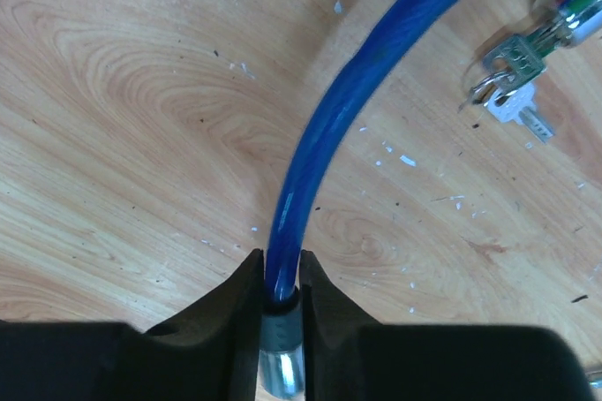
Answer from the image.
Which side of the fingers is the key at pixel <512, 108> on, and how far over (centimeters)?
9.4 cm to the right.
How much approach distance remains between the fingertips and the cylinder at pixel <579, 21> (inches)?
Approximately 1.9 in.
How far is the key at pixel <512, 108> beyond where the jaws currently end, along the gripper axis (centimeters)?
Approximately 5.2 cm.
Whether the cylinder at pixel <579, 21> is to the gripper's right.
Yes.
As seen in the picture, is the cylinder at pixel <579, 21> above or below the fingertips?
Above.
